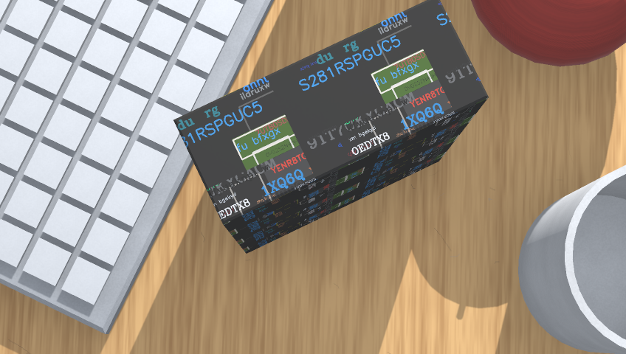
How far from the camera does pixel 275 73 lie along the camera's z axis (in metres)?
0.448

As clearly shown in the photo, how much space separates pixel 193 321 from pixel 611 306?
18.8cm

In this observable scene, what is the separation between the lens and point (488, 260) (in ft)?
2.013

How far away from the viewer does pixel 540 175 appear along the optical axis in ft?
2.027

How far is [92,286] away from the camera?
1.951 feet

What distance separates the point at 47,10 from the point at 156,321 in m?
0.148

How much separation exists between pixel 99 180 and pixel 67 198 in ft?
0.055

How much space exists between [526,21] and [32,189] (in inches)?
8.92

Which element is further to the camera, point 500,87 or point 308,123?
point 500,87

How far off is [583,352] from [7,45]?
11.51 inches

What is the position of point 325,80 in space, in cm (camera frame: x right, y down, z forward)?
(0.4, -3.2, 44.8)

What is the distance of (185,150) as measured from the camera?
1.983 feet

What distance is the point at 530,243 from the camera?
590 millimetres

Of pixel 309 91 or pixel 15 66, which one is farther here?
pixel 15 66

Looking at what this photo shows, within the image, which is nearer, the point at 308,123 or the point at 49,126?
the point at 308,123

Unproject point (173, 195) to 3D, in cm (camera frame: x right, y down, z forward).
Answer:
(-6.2, 0.8, 60.4)

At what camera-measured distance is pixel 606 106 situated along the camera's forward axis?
24.47 inches

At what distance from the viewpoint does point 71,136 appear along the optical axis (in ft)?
1.975

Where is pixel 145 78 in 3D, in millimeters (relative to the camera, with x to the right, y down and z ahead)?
(-74, -44, 605)

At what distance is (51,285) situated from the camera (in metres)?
0.598

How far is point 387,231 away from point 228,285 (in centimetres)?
7.6
